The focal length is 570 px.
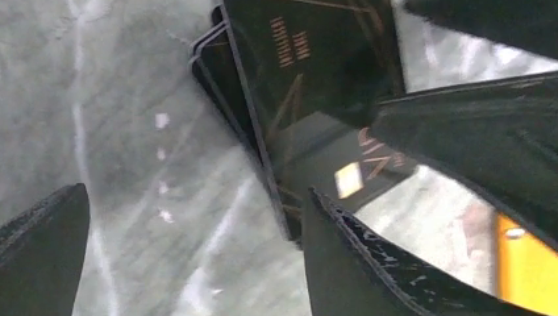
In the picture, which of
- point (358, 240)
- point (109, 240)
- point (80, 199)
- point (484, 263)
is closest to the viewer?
point (358, 240)

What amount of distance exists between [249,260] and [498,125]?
90 mm

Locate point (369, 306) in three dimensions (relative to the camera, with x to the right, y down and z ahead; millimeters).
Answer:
(13, 22, 88)

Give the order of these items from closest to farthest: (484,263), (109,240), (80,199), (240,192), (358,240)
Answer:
(358,240)
(80,199)
(109,240)
(240,192)
(484,263)

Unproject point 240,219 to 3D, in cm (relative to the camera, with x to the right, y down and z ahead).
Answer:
(-1.3, 2.0, 18.4)

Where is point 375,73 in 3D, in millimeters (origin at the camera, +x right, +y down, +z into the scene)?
(31, -28, 188)

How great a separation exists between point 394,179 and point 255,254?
57 millimetres

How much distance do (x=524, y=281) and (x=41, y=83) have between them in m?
0.230

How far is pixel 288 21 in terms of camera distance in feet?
0.533

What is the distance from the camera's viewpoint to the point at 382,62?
0.188 meters

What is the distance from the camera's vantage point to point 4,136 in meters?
0.134

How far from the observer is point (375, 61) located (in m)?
0.186

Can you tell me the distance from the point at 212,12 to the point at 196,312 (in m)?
0.096

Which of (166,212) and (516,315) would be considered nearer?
(516,315)

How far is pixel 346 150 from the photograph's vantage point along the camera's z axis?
0.191 m

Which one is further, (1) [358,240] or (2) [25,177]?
(2) [25,177]

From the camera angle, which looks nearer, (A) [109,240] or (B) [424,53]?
(A) [109,240]

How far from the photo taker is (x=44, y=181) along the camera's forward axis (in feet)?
0.471

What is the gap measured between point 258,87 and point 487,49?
0.349ft

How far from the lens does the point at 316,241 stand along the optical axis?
13.0cm

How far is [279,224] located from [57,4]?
10.1cm

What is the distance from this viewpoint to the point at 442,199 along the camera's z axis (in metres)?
0.238

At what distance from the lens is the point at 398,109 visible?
151 mm
